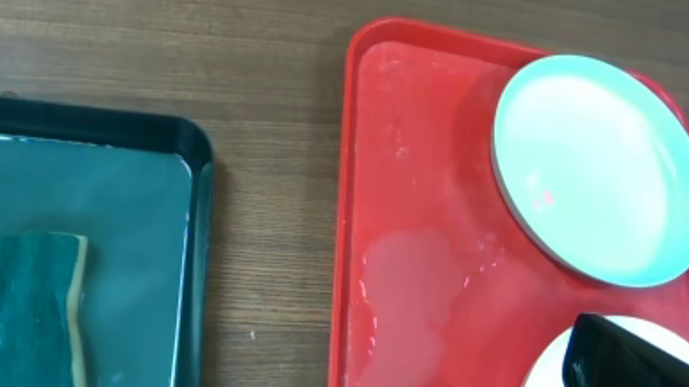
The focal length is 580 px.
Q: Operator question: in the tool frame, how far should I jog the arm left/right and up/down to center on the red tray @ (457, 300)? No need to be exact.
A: It's 0.12 m right and 0.19 m down.
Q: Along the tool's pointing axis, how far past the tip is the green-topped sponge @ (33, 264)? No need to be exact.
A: Roughly 0.18 m ahead of the tips.
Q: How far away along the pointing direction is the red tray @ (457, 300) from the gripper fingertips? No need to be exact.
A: It's 0.23 m.
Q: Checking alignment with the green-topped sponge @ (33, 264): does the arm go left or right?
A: I'd say left.
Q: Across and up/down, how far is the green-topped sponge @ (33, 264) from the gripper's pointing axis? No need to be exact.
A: Shift 0.13 m left and 0.12 m down.
